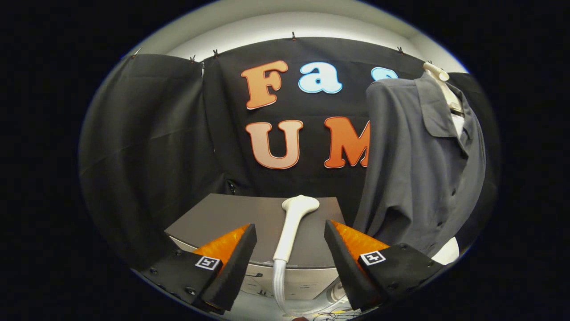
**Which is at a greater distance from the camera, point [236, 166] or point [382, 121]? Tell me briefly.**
Point [236, 166] is further.

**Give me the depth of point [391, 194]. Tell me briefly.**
Somewhere near 16.5 centimeters.

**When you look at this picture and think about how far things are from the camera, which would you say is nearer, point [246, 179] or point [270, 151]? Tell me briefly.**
Point [270, 151].

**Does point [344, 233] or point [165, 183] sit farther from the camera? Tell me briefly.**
My answer is point [165, 183].

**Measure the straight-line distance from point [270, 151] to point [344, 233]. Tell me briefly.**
Around 79.5 centimeters.

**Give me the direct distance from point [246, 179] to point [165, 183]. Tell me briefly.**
roughly 58.1 centimeters

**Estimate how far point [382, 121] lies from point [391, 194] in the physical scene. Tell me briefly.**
About 13.0 centimeters apart.

